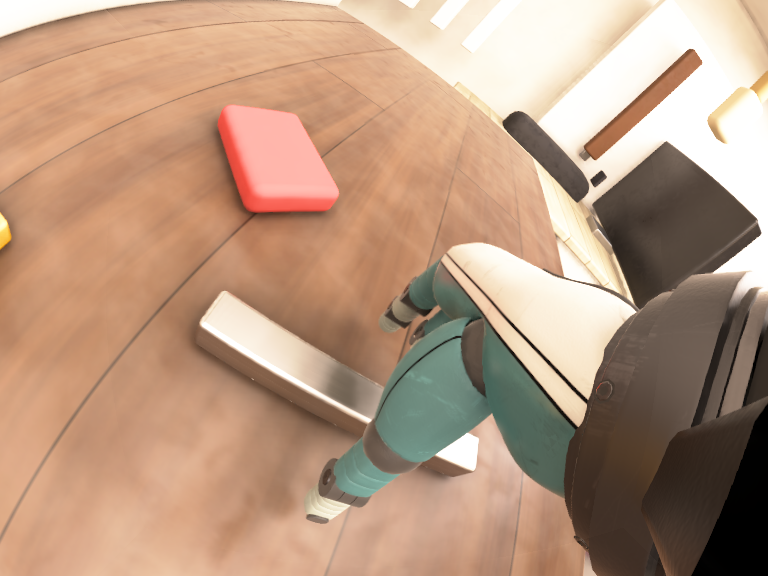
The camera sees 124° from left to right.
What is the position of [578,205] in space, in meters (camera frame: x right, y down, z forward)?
(1.056, -0.448, 1.689)

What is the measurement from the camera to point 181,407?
5.62 inches

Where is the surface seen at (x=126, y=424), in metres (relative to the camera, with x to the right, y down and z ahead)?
(-0.116, 0.062, 0.122)

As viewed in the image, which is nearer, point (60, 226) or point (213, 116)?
point (60, 226)

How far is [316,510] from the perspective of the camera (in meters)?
0.125

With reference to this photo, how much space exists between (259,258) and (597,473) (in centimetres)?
21.4

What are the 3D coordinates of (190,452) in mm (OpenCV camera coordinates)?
(-89, 76, 134)

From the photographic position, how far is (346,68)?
0.515m

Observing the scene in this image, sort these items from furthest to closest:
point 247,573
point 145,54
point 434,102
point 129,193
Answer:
1. point 434,102
2. point 145,54
3. point 129,193
4. point 247,573

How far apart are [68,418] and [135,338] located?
5.4cm

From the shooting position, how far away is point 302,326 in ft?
0.689

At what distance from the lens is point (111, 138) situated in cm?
18.9

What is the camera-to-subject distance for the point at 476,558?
18.0cm

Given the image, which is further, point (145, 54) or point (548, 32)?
point (548, 32)

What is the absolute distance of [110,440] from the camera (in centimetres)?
11.3

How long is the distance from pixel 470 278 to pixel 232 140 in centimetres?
21.7

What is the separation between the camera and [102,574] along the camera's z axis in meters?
0.077

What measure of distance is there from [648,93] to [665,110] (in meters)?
0.240

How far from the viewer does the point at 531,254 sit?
1.648ft

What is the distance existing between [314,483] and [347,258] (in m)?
0.162

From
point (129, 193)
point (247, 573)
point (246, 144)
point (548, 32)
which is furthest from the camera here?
point (548, 32)

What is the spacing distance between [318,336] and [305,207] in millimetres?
100

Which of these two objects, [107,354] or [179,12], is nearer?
[107,354]
